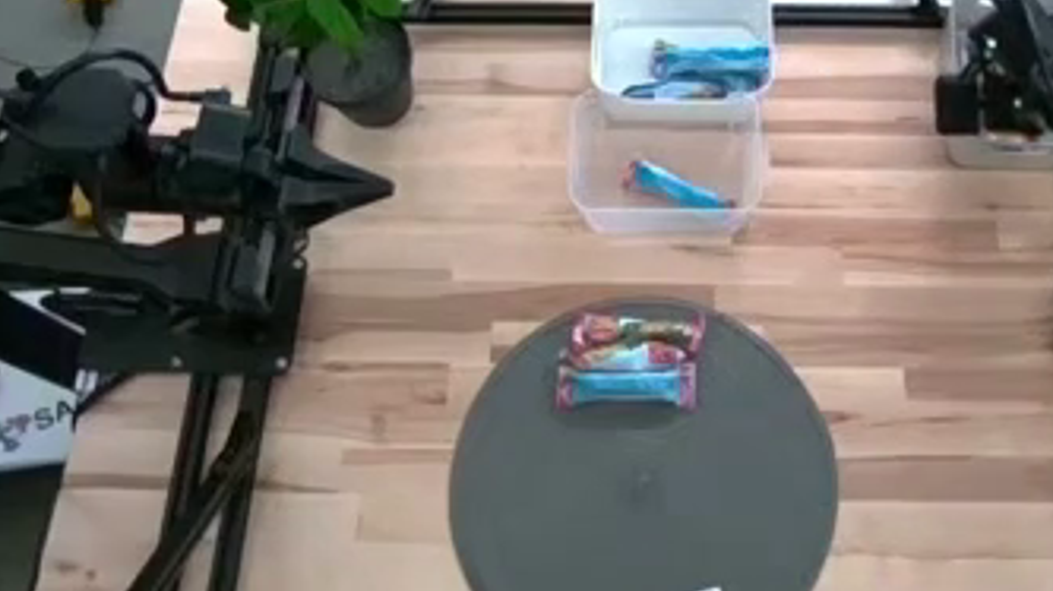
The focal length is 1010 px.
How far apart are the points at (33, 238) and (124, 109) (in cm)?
32.8
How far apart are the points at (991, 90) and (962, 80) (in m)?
0.034
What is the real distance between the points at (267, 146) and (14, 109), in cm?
15.7
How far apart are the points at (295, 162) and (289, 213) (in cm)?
3.6
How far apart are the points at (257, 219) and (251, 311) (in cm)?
6.3
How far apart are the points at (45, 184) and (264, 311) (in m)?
0.160
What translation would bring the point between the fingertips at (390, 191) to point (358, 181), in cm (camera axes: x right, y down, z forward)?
-2.0, -0.7, -1.0
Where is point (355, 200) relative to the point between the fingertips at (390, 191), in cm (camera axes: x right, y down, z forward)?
-2.1, 0.7, -1.3
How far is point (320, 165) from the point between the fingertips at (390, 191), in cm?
5.1
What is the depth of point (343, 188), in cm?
71.6
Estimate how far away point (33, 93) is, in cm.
62.4
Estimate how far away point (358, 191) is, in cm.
71.9
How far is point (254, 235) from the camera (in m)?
0.703
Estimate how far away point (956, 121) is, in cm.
100.6
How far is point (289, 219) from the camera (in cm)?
69.7
